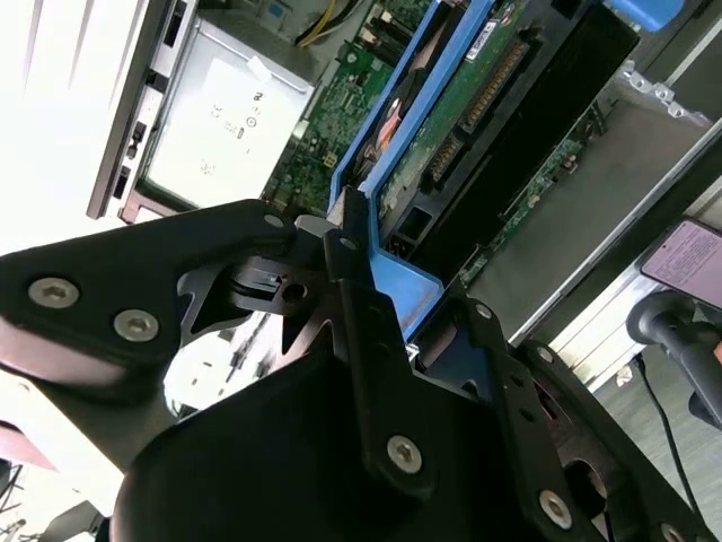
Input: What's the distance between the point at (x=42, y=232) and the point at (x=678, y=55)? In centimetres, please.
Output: 61.9 cm
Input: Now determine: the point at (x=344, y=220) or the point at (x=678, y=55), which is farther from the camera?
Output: The point at (x=678, y=55)
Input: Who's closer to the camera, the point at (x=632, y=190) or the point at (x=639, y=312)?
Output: The point at (x=632, y=190)
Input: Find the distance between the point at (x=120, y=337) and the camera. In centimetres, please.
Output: 6.5 cm
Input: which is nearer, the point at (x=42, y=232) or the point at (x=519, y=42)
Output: The point at (x=519, y=42)
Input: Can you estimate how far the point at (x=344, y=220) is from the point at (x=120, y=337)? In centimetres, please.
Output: 7.9 cm
